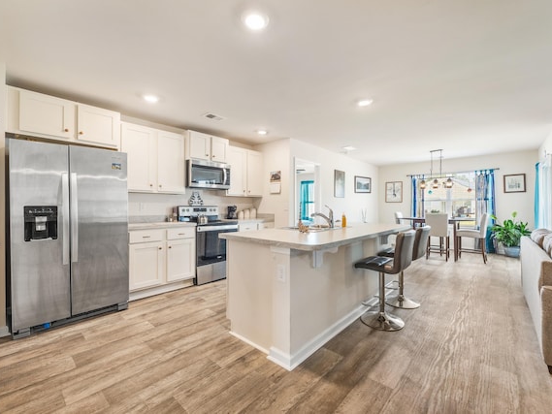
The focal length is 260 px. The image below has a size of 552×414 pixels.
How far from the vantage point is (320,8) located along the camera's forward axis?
5.34 ft

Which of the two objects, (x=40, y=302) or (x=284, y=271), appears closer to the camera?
(x=284, y=271)

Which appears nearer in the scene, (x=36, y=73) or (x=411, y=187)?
(x=36, y=73)

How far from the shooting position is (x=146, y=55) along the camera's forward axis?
2.18 metres

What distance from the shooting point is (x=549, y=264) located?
1.81 meters

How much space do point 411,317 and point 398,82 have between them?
93.7 inches

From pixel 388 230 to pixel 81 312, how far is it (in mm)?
3254

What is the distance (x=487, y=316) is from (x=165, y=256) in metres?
3.74

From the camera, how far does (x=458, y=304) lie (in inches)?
115

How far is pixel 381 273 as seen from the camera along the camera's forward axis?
98.4 inches

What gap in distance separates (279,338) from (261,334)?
25cm

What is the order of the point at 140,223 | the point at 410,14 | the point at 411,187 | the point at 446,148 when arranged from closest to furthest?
the point at 410,14 → the point at 140,223 → the point at 446,148 → the point at 411,187

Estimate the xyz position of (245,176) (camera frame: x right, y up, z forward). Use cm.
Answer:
(-55, 56, 486)

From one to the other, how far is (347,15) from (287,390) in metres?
2.43

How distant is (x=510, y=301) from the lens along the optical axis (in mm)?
2998

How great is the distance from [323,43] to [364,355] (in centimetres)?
241

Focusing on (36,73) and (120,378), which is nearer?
(120,378)

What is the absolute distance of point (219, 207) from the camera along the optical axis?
4704 millimetres

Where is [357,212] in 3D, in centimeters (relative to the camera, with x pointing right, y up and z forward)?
(218, -16, 686)

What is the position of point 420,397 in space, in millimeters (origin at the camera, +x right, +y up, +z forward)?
(874, -1147, 1548)

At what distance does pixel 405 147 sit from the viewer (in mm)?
5384

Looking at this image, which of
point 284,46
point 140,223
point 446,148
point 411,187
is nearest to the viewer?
point 284,46

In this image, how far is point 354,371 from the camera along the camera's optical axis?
5.89 feet
